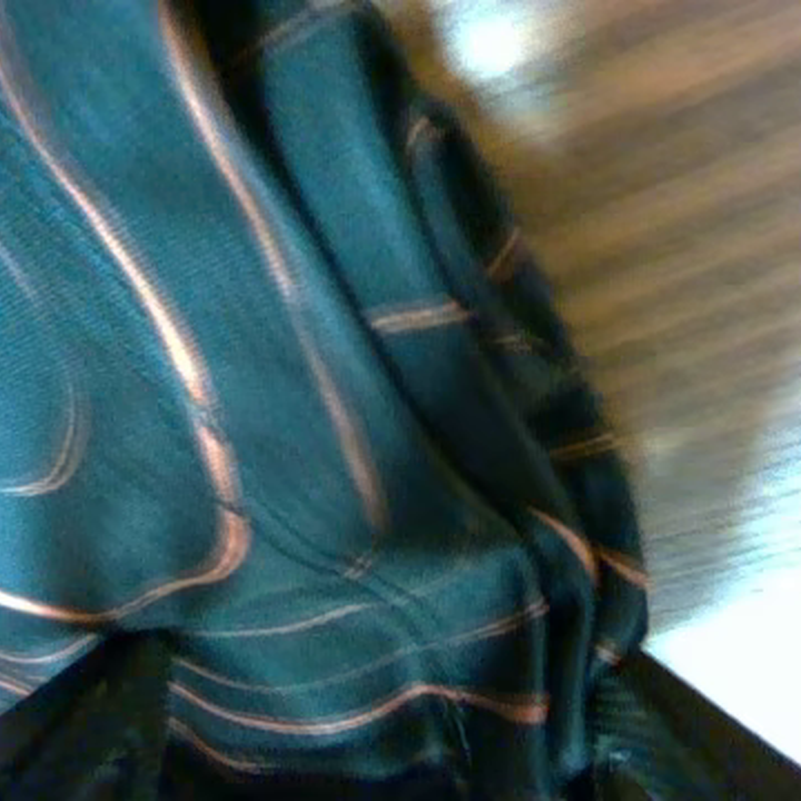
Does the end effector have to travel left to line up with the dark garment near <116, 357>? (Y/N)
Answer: Y
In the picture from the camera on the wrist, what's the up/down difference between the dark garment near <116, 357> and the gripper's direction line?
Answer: 1.7 in up
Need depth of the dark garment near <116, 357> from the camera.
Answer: About 3.0 in
